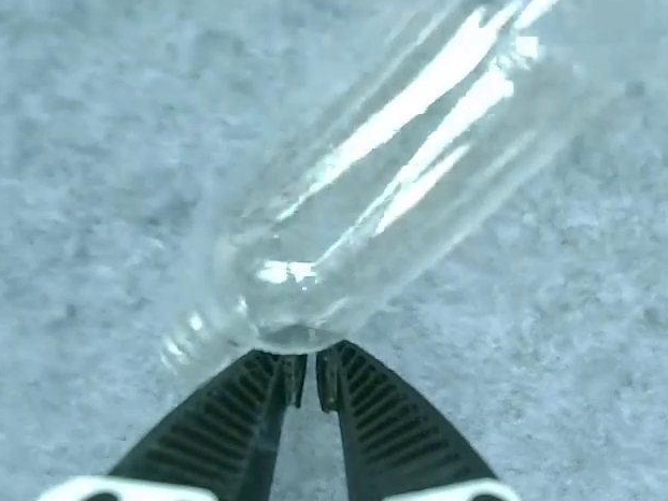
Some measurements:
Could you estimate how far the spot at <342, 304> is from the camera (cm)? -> 12.1
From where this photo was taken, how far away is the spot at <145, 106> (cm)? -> 11.0
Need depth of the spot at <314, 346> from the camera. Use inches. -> 4.7
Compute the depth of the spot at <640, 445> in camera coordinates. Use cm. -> 14.8
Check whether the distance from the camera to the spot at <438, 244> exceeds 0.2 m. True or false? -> false
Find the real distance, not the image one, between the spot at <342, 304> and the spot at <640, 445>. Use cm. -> 10.7
